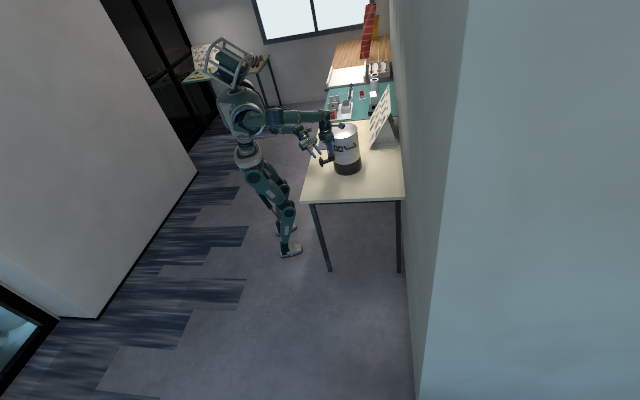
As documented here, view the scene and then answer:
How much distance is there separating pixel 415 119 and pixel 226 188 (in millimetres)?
2715

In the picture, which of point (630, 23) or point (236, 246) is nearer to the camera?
point (630, 23)

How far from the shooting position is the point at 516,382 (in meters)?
1.117

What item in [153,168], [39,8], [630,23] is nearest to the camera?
[630,23]

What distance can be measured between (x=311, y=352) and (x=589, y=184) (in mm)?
1781

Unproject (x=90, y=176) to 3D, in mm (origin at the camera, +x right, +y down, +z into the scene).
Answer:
(-1804, -185, 2353)

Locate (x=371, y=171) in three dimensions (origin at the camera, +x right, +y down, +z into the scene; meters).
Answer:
(0.319, -0.177, 1.856)

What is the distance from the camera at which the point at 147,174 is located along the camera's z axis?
291.2 centimetres

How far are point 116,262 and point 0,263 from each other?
2.382 ft

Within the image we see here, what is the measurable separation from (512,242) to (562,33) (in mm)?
395

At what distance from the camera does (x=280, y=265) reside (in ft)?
7.980

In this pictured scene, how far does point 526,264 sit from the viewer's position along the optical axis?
2.133 feet

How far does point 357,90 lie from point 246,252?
5.814ft

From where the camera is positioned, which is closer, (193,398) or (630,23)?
(630,23)

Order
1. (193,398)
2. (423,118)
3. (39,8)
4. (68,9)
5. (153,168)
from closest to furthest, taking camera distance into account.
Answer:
(423,118)
(193,398)
(39,8)
(68,9)
(153,168)

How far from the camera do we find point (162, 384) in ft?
6.277

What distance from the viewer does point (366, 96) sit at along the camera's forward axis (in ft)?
8.640

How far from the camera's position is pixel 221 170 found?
3.647 m

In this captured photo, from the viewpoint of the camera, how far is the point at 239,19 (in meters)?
3.982

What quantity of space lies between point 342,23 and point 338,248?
2.998m

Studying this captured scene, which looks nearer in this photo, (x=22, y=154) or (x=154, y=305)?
(x=22, y=154)

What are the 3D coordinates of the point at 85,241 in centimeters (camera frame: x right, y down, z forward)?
(-179.6, 31.8, 229.3)

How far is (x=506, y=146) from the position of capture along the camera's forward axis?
465mm
